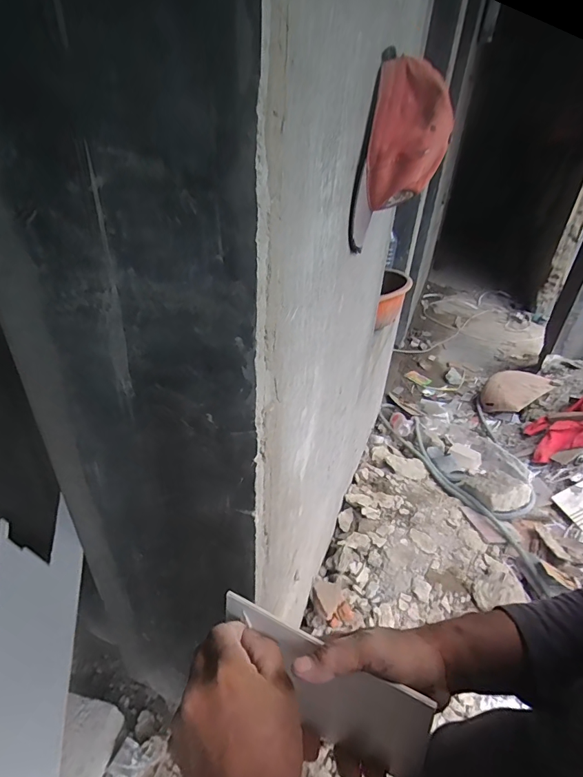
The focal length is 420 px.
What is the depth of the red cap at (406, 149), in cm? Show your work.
Endpoints: (401, 54), (358, 253)
Real size ≈ 31.6 cm
Size in pixels = √((401 − 358)² + (253 − 54)²) = 204 px
Depth = focal length × real size ÷ size in pixels = 420 × 31.6 ÷ 204 = 65.1 cm
